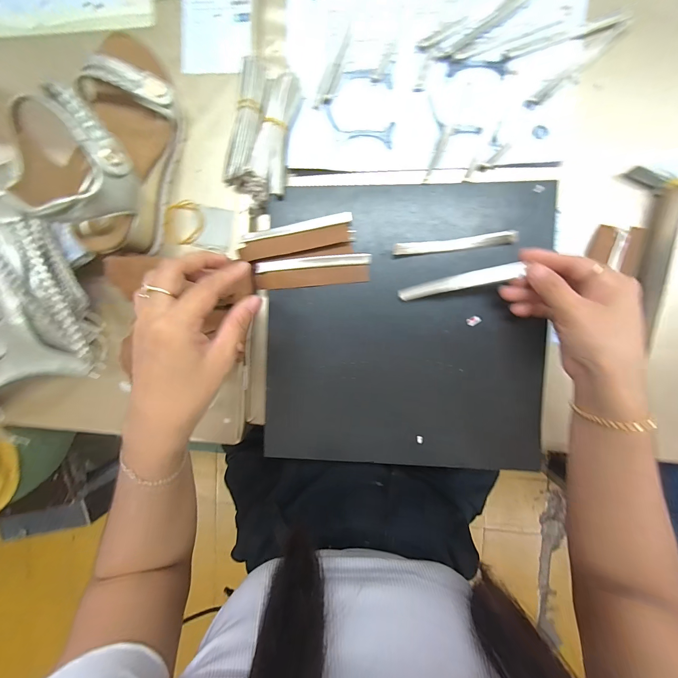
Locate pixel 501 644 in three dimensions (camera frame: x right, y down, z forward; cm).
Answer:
(9.8, 18.4, 18.3)

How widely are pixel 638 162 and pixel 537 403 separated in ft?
0.884

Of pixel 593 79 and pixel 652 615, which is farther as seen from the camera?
pixel 593 79

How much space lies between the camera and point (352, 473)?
414mm

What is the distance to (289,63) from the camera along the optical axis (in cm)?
33.5

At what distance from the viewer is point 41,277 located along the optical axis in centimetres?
33.0

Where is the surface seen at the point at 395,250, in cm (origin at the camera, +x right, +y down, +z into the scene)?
(5.9, -9.1, 31.4)

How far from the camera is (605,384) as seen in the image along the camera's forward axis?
0.241 m

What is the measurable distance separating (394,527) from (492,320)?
11.02 inches

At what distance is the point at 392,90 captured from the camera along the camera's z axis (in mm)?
331

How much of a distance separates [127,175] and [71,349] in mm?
198

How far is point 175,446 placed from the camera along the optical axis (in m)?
0.220

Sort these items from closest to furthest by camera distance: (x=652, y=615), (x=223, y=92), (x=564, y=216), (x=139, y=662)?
(x=139, y=662) < (x=652, y=615) < (x=564, y=216) < (x=223, y=92)

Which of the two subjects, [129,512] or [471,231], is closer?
[129,512]

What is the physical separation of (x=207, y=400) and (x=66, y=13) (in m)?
0.486

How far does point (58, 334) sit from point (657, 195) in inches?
25.74

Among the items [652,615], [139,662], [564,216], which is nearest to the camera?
[139,662]

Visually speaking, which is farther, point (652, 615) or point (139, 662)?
point (652, 615)

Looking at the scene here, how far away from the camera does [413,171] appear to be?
0.327 metres

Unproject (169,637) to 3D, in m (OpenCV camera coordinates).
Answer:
(-0.145, 0.256, 0.261)

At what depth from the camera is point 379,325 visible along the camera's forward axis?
13.05 inches

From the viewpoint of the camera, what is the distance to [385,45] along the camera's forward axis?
0.325 m

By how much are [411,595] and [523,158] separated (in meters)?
0.419
